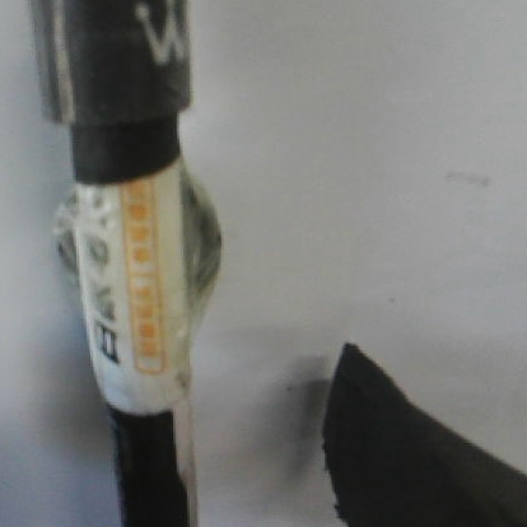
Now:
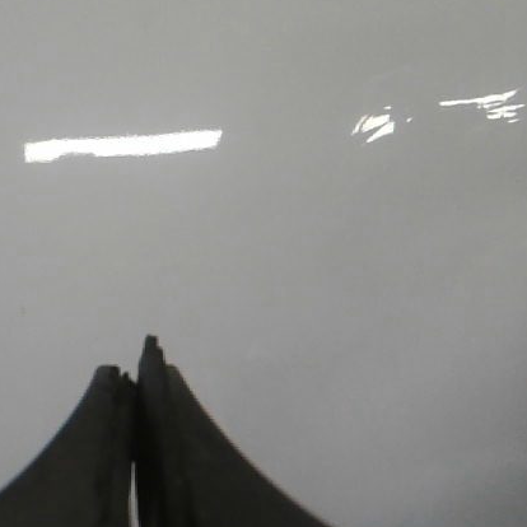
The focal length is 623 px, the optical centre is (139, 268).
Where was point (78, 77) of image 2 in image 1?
out of view
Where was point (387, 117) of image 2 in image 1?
out of view
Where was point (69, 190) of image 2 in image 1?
out of view
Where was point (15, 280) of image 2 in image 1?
out of view
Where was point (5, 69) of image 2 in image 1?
out of view
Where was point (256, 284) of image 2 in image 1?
out of view
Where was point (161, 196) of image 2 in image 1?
out of view
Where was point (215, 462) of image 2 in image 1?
on the gripper
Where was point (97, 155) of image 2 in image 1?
out of view
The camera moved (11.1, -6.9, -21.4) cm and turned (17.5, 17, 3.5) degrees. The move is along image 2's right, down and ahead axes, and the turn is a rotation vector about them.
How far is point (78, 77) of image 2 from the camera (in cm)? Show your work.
In image 1: out of view, so can't triangulate
Depth ≈ 33.2 cm
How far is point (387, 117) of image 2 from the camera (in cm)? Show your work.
In image 1: out of view, so can't triangulate
Depth ≈ 37.3 cm
